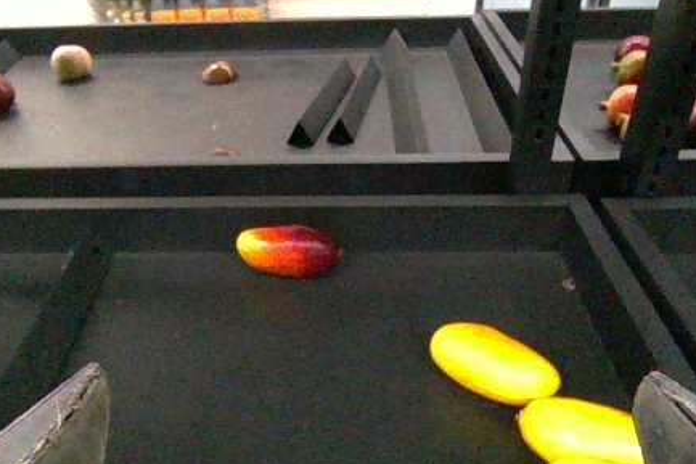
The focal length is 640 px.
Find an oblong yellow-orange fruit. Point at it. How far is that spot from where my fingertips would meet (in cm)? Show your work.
Where the fingertips would meet: at (368, 392), depth ≈ 10.0 cm
Oblong yellow-orange fruit: at (499, 368), depth ≈ 59.7 cm
Forward = object depth - fingertip depth = 59.7 - 10.0 = 49.7 cm
Right of the fingertips ≈ 16.1 cm
Down from the fingertips ≈ 9.0 cm
Total distance = √(forward² + right² + down²) = √(49.7² + 16.1² + 9.0²) = 53.0 cm
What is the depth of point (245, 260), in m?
0.804
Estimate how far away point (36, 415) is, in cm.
8.3
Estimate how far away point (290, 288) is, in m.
0.779
